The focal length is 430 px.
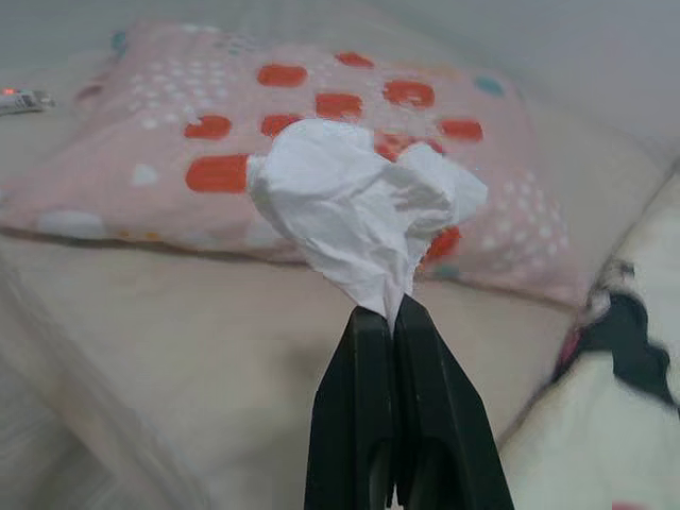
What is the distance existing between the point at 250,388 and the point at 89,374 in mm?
161

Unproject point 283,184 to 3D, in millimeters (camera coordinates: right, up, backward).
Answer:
(-13, 15, -97)

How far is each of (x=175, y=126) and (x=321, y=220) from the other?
0.399 metres

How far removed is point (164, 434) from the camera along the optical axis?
377 mm

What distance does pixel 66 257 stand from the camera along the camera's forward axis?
1.490 feet

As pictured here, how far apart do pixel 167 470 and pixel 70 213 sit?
0.260 metres

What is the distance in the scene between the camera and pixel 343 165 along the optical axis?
0.104 metres

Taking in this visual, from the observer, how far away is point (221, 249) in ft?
1.490

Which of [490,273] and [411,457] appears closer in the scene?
[411,457]

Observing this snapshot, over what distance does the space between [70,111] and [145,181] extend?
0.276 m

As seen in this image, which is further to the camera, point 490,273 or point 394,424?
point 490,273

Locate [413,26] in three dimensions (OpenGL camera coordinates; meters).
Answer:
(0.150, 0.465, -0.883)

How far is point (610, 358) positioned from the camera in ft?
1.360

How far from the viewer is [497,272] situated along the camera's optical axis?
1.571 ft

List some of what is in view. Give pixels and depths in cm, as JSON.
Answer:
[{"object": "crumpled white tissue", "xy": [356, 208], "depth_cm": 10.3}]

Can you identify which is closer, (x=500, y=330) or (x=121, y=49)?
(x=500, y=330)

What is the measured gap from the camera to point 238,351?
0.425 meters

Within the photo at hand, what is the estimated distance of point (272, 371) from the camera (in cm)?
41.8
